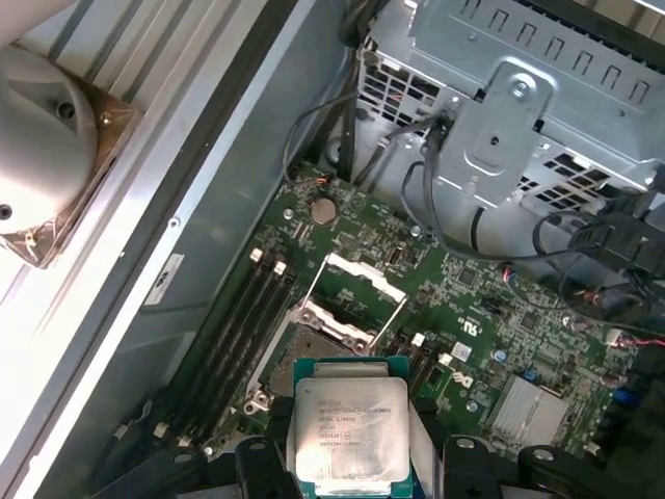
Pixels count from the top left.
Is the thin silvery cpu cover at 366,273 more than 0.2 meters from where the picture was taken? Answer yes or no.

yes

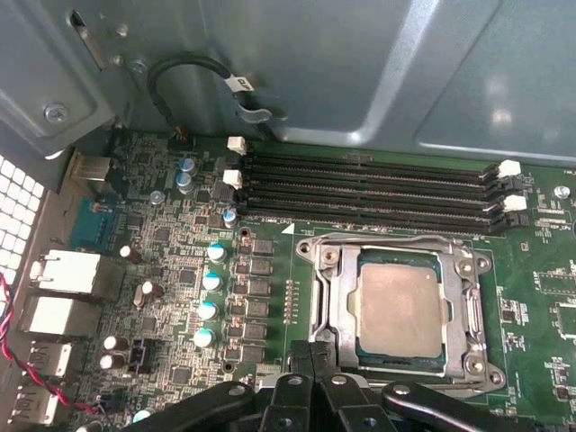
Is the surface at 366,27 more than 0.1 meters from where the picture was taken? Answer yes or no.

yes

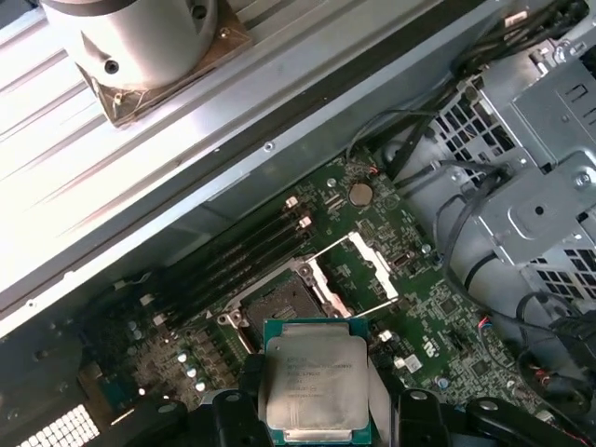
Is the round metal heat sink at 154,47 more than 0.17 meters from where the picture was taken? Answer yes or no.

yes

